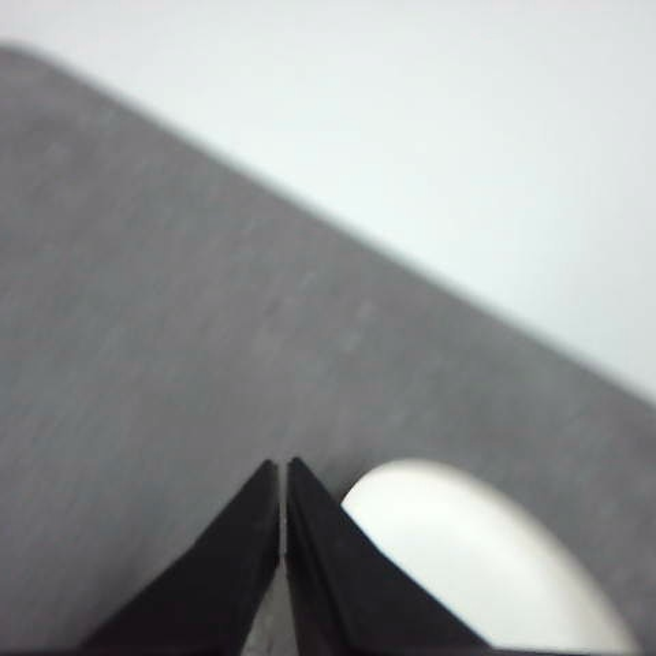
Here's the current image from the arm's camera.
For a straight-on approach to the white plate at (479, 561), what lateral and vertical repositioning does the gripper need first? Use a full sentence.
The end effector points straight at the white plate at (479, 561) after shifting 112 millimetres right and 182 millimetres down.
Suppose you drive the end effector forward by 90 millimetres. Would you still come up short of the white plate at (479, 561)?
Yep.
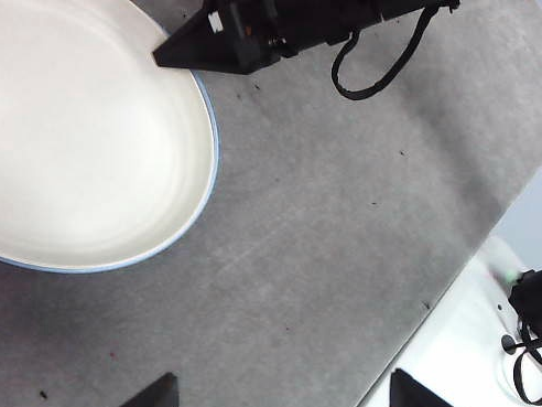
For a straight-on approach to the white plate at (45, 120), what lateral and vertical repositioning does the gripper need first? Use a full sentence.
The end effector points straight at the white plate at (45, 120) after shifting 147 millimetres left and 46 millimetres up.
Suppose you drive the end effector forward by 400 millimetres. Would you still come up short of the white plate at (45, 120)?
Nope.
